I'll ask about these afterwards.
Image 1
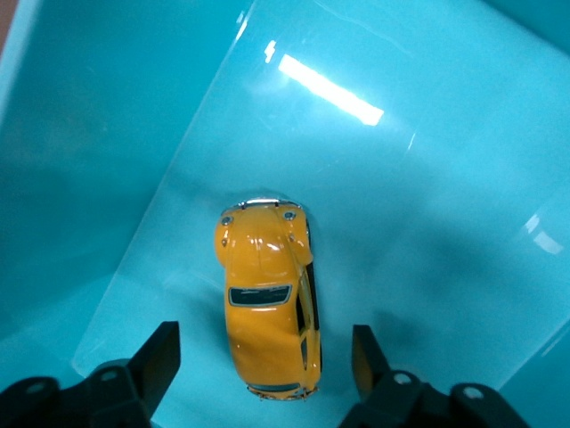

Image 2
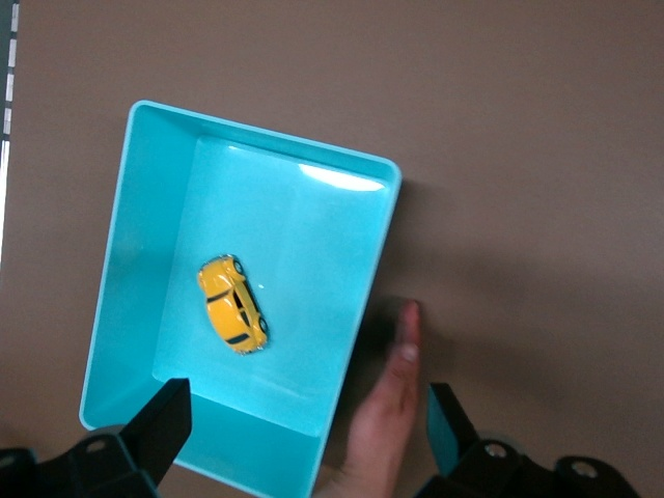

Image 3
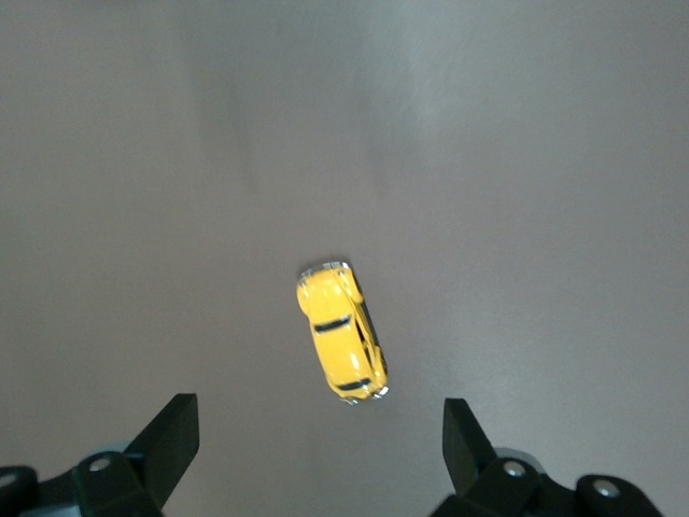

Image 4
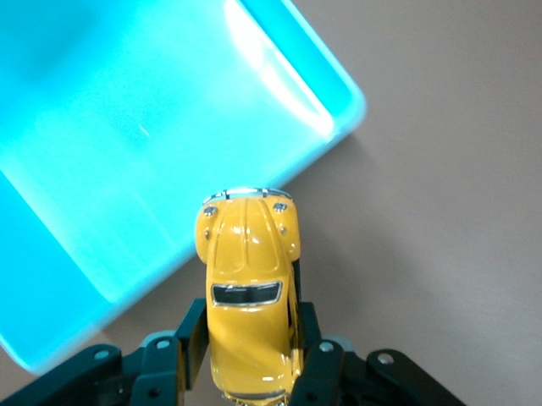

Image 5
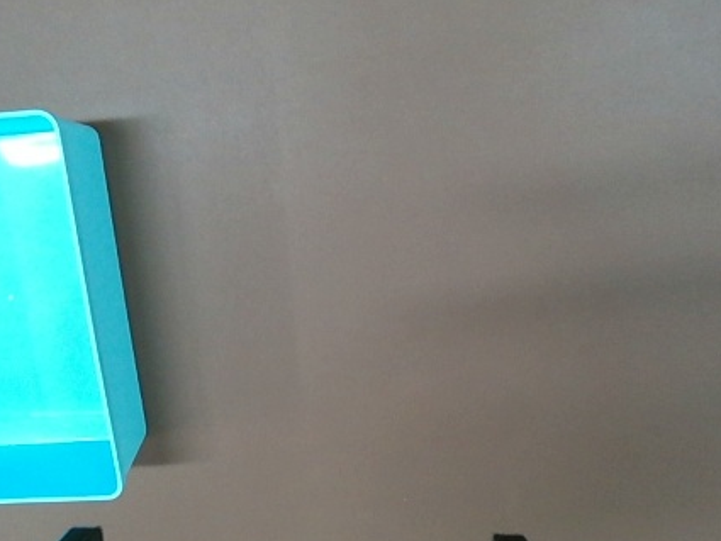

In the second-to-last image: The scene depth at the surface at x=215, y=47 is thirty centimetres.
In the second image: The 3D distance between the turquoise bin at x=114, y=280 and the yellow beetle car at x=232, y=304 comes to eleven centimetres.
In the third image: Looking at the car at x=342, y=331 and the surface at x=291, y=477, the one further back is the surface at x=291, y=477.
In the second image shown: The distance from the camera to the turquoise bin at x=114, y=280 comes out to thirty-nine centimetres.
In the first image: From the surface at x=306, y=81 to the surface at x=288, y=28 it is three centimetres.
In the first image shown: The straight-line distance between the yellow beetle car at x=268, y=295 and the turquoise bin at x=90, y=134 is ten centimetres.
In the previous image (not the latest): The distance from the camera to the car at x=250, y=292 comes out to thirteen centimetres.
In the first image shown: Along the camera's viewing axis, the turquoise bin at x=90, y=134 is twelve centimetres out.
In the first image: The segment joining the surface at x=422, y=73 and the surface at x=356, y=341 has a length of thirteen centimetres.
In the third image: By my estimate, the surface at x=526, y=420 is thirty-three centimetres from the camera.
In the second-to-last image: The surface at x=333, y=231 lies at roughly thirty-one centimetres from the camera.
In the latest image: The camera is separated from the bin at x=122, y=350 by fifty-nine centimetres.
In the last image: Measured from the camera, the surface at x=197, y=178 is fifty-nine centimetres away.
